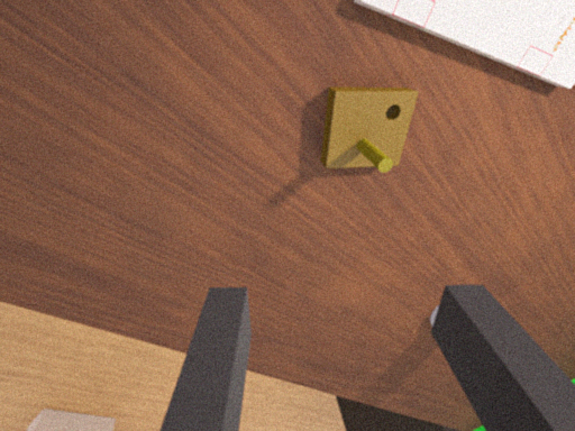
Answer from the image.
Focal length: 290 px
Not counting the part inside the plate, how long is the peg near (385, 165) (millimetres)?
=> 39
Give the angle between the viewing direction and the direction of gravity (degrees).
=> 36
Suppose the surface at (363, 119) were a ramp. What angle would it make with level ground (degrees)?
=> 0
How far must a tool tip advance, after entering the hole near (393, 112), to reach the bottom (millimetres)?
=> 9
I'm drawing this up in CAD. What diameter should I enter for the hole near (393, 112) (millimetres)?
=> 12
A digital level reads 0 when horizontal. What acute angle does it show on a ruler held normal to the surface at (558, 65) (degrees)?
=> 90
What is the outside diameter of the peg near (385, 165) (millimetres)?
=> 10
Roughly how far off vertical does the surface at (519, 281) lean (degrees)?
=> 90
